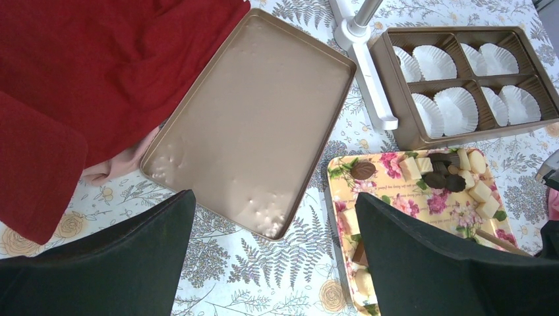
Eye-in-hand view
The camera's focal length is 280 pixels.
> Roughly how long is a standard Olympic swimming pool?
An Olympic swimming pool is 50 metres long.
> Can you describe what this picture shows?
A patterned tabletop holds an empty brown tray, a divided box with white paper cups, a floral board with small brown and cream pieces, and dark red cloth, with two black gripper fingers in front.
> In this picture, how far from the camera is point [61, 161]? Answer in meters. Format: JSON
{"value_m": 0.206}
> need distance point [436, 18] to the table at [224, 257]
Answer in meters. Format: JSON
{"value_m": 0.615}
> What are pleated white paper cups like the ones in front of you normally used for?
Holding sweets or small cakes
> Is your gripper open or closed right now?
My gripper is open.
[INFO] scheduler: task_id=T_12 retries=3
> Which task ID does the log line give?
T_12
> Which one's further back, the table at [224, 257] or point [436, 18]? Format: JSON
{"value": "point [436, 18]"}
